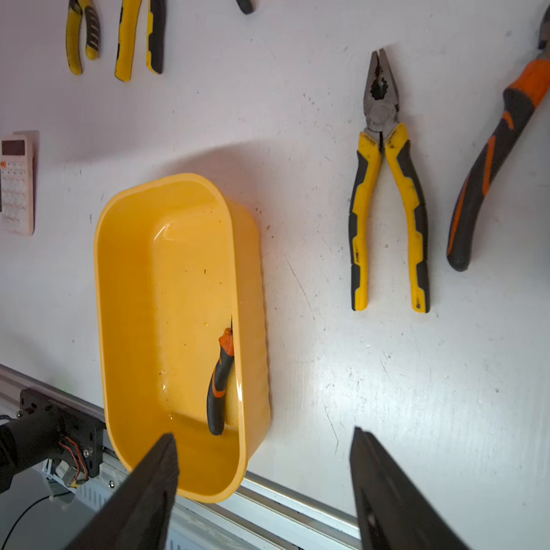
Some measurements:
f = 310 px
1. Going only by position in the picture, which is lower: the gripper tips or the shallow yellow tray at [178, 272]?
the gripper tips
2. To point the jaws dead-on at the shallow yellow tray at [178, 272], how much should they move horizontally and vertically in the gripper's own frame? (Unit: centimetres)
left by 10.4, down by 5.9
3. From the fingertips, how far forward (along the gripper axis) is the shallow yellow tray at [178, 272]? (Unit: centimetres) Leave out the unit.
23.7
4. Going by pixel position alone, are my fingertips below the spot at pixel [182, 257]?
yes
